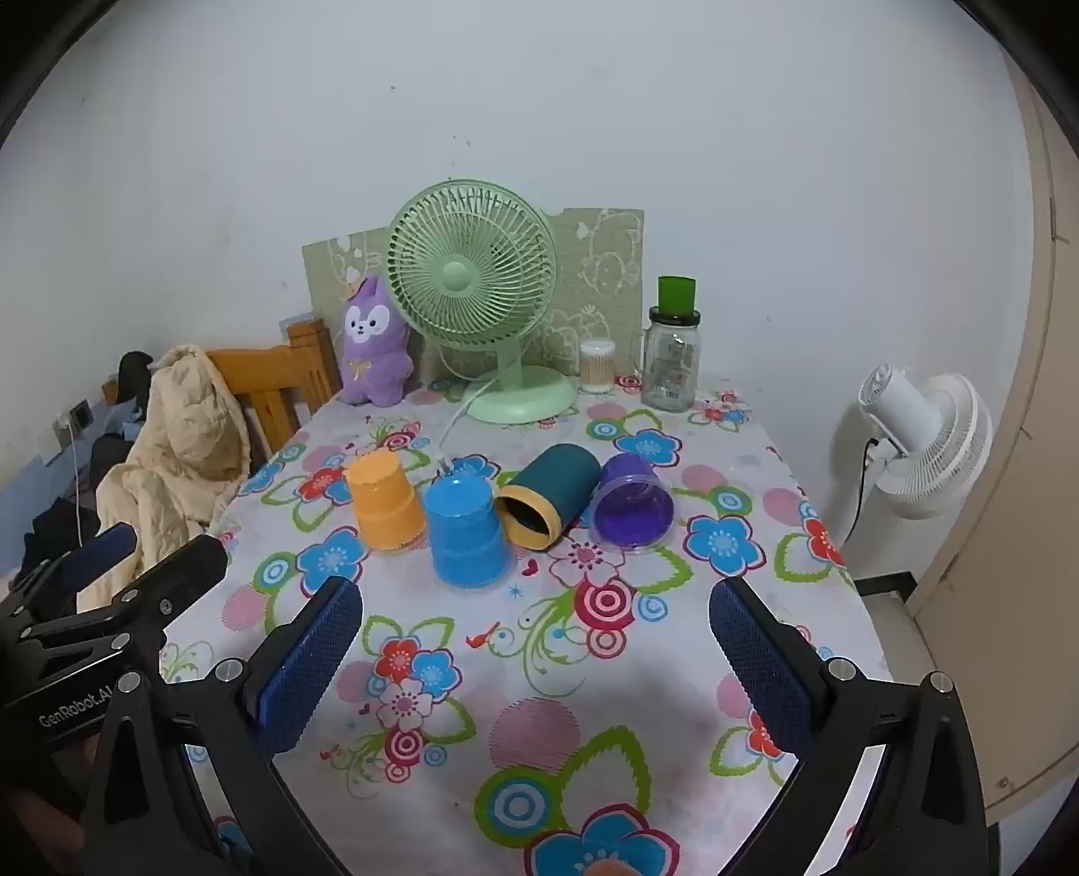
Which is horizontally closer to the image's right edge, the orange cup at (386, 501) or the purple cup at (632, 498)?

The purple cup

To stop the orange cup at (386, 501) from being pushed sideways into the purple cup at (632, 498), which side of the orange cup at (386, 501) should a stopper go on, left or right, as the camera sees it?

Right

